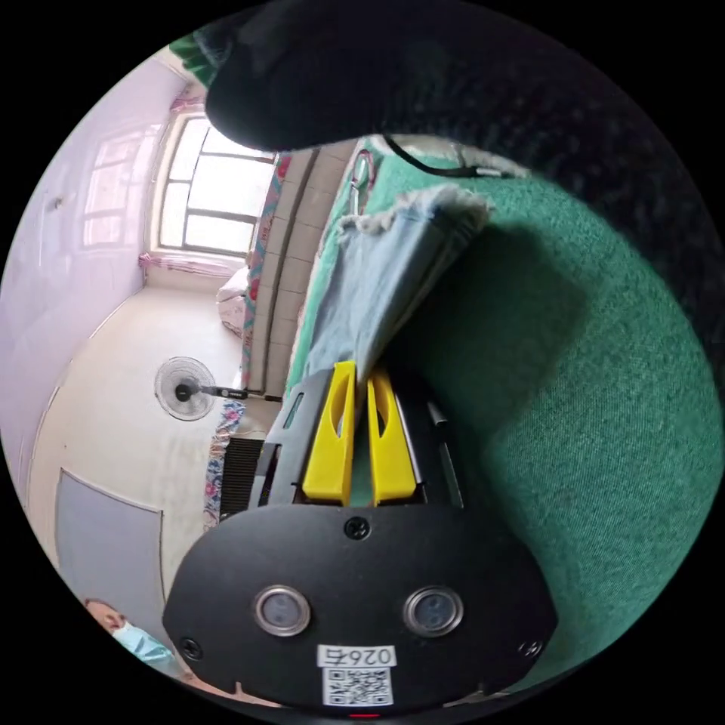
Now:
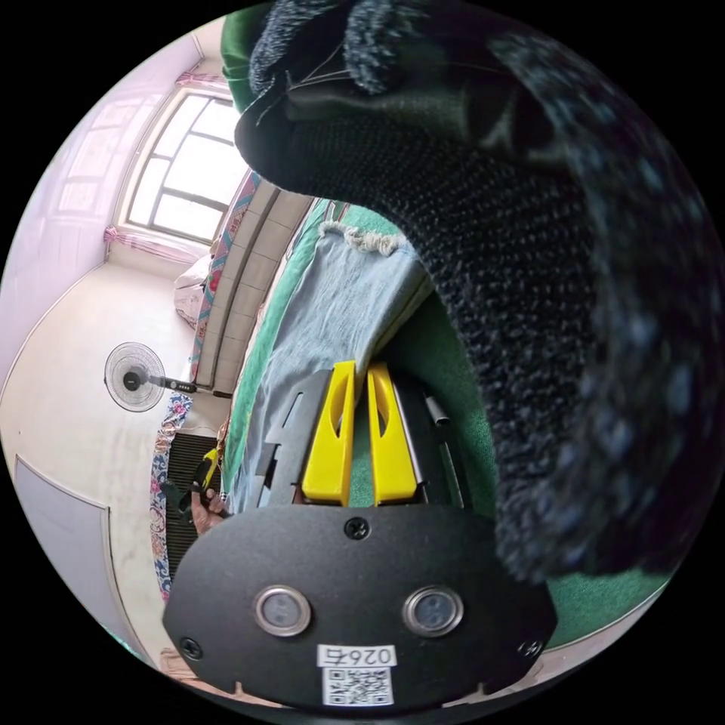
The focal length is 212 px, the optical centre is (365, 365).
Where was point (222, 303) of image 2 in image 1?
[264, 310]
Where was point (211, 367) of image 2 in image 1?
[260, 373]
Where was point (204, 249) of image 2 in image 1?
[240, 261]
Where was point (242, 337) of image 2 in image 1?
[287, 341]
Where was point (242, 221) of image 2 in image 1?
[271, 229]
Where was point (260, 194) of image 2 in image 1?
[284, 198]
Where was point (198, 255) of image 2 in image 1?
[235, 268]
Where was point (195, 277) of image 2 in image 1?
[235, 289]
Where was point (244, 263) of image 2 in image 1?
[280, 269]
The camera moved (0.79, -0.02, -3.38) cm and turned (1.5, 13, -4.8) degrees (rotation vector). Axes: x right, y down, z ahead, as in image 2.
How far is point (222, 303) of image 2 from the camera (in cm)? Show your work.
Match in image 1: (264, 310)
Lens distortion: too large to triangulate
Depth ≈ 130.8 cm
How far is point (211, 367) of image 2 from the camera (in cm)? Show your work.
Match in image 1: (260, 373)
Lens distortion: too large to triangulate
Depth ≈ 160.9 cm
